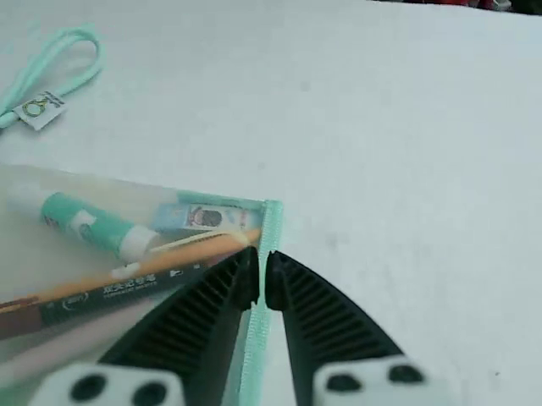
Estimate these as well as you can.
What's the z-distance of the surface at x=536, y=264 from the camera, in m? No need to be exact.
0.24 m
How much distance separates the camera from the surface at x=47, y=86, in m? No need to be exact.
0.30 m
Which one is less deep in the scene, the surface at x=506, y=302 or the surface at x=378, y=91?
the surface at x=506, y=302
